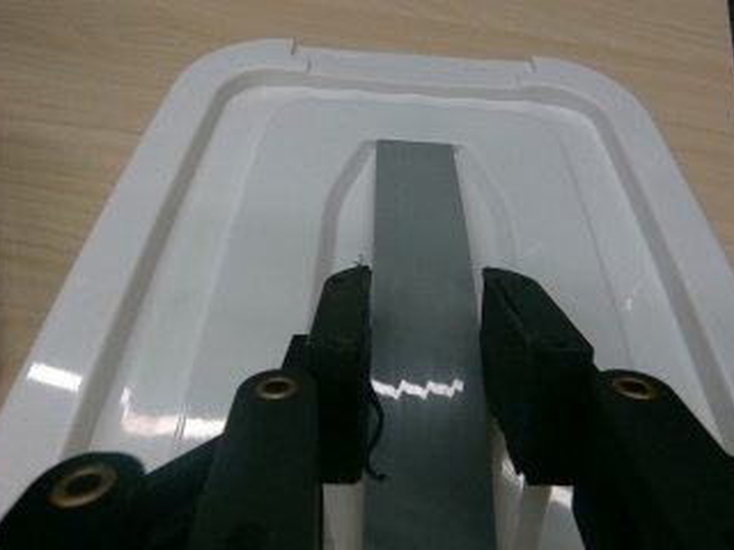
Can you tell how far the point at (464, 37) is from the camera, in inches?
approx. 10.4 inches
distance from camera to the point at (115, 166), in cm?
approx. 23.3 centimetres
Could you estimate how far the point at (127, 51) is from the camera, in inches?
approx. 10.6 inches
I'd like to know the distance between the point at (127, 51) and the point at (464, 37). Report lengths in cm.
approx. 18.0 centimetres
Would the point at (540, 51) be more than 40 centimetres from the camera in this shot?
nope
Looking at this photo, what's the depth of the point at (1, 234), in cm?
approx. 21.8 centimetres
